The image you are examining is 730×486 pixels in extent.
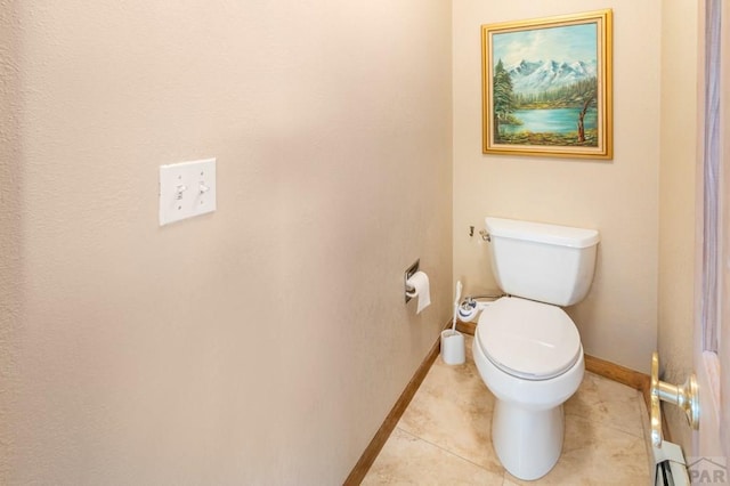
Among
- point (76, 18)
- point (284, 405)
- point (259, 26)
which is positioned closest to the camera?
point (76, 18)

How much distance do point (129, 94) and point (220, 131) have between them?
7.9 inches

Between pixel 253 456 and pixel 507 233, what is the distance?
1.46m

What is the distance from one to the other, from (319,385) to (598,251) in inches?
59.1

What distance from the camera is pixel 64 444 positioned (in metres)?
0.68

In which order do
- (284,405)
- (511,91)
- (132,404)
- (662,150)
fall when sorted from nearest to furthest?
(132,404), (284,405), (662,150), (511,91)

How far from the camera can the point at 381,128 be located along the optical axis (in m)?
1.59

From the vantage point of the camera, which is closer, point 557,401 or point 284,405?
point 284,405

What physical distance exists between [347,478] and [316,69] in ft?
4.28

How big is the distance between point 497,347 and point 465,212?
3.17 ft

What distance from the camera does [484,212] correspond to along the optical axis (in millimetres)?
2352

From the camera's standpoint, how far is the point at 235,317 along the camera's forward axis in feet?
3.26

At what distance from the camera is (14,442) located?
2.03 feet

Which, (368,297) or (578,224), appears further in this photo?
(578,224)

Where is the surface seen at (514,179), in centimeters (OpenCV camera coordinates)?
(76, -32, 225)

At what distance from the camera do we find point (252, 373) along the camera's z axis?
1056 mm

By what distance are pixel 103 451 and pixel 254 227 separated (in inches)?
20.0

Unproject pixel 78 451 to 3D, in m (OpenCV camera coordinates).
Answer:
(-0.45, 0.33, 0.70)

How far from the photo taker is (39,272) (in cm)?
63

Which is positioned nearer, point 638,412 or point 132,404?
point 132,404

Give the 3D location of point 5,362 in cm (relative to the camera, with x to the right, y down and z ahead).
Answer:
(-48, 16, 60)

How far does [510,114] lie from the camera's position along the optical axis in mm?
2201

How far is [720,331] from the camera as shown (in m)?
0.48
